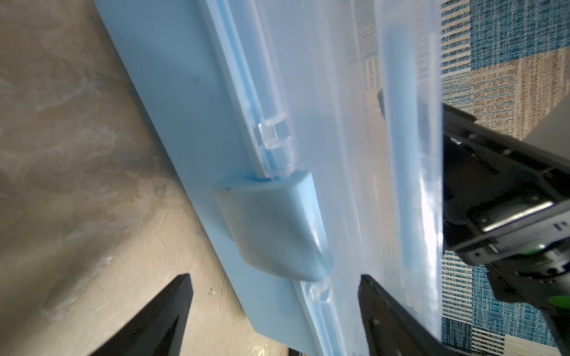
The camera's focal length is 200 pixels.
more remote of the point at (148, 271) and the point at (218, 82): The point at (148, 271)
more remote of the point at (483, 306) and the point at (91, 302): The point at (483, 306)
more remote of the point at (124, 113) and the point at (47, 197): The point at (124, 113)
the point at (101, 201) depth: 9.9cm
